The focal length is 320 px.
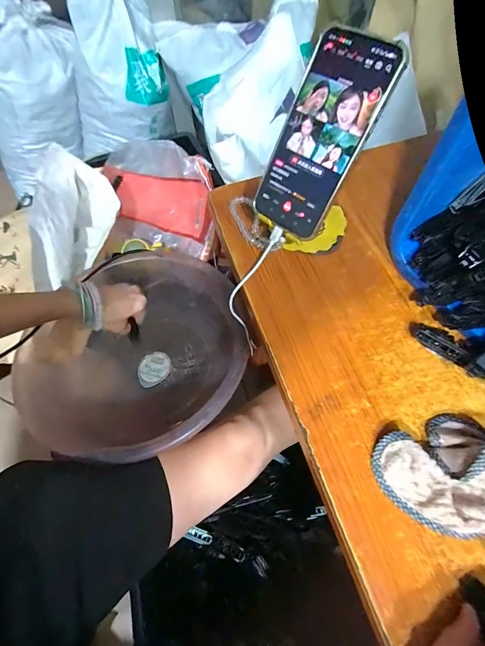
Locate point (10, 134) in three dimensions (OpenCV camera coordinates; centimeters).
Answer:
(-67.1, -54.7, 93.5)

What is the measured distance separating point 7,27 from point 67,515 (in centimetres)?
119.5

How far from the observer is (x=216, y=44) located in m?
0.810

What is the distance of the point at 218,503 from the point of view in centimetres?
43.9

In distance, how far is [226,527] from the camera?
0.563 m

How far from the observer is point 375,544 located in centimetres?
24.9

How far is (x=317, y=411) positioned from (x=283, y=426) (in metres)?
0.228

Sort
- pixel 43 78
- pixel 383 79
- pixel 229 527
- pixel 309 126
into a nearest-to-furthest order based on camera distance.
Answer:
pixel 383 79 → pixel 309 126 → pixel 229 527 → pixel 43 78

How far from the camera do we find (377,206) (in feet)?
1.360

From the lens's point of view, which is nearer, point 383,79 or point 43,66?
point 383,79

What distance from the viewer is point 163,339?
634 mm

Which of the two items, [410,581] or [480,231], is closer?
[410,581]

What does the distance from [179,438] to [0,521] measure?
216 millimetres

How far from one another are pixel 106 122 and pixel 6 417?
879mm

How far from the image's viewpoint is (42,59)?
0.877 meters

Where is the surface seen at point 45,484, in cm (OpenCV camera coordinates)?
(-24.1, 19.8, 39.6)

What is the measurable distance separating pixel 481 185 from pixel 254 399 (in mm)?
398

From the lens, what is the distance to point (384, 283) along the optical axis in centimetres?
35.8

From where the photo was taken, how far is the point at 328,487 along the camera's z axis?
0.267m

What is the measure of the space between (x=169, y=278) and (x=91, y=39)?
0.711 meters

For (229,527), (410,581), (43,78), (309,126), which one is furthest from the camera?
(43,78)

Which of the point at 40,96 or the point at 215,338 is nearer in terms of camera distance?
the point at 215,338

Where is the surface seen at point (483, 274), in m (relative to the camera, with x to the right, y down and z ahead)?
(0.228, -0.046, 0.306)
